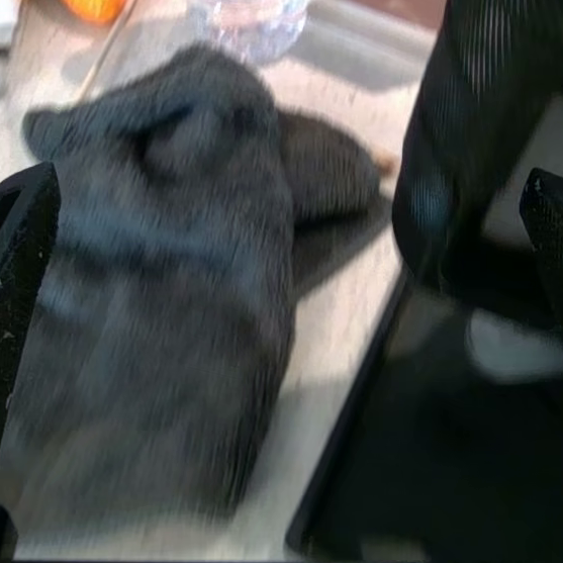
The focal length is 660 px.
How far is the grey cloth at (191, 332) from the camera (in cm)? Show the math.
Real size ≈ 16.3 cm
Opposite edges: (176, 511), (215, 52)
Size in pixels = √((215 − 176)² + (511 − 52)²) = 461 px
Depth = focal length × real size ÷ size in pixels = 660 × 16.3 ÷ 461 = 23.3 cm
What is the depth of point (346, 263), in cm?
25.4
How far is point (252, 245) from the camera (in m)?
0.228
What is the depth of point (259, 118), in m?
0.242
